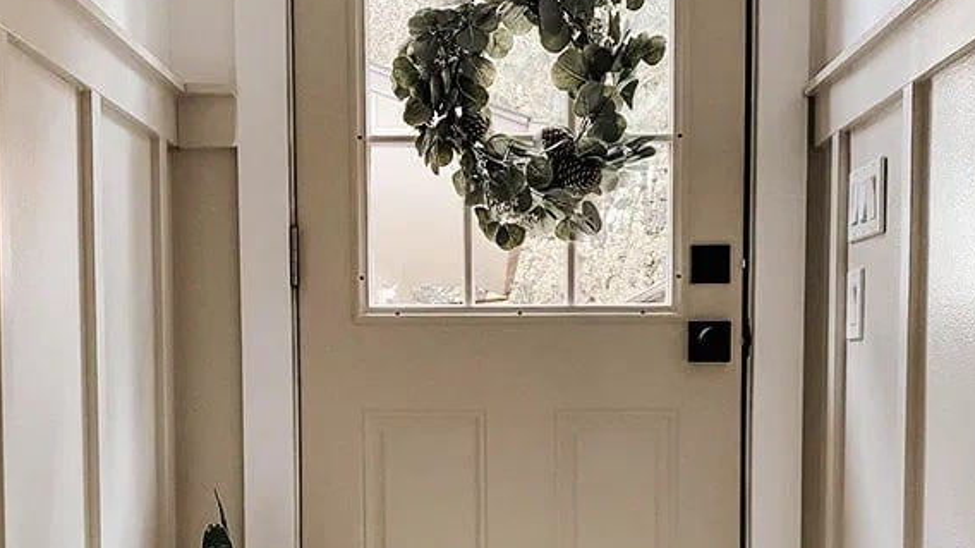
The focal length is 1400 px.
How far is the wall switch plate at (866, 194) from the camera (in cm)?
237.1
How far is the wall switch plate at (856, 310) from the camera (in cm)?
247.5
